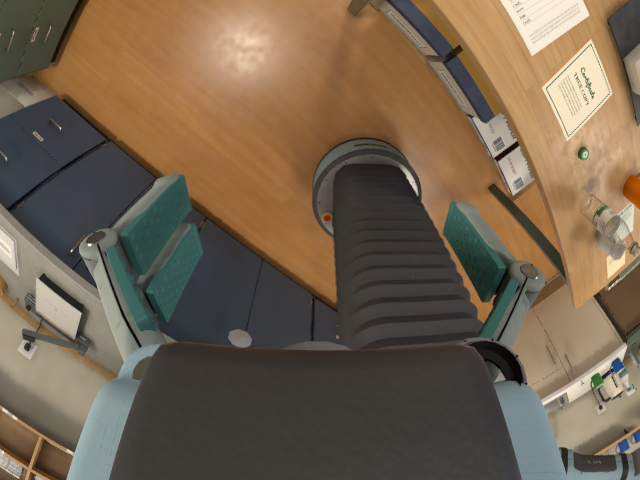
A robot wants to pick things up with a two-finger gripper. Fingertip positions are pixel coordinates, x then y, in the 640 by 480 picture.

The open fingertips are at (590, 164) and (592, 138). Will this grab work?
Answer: No

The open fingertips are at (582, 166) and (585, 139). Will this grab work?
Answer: Yes

